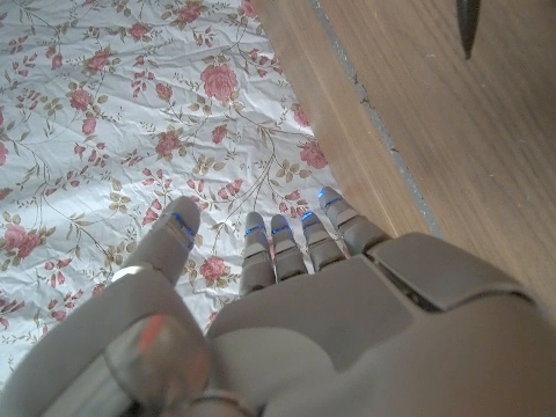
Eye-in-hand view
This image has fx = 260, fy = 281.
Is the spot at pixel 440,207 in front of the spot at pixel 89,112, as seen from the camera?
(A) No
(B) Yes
B

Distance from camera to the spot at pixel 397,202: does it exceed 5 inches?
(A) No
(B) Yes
B

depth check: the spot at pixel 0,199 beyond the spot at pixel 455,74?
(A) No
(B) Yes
B

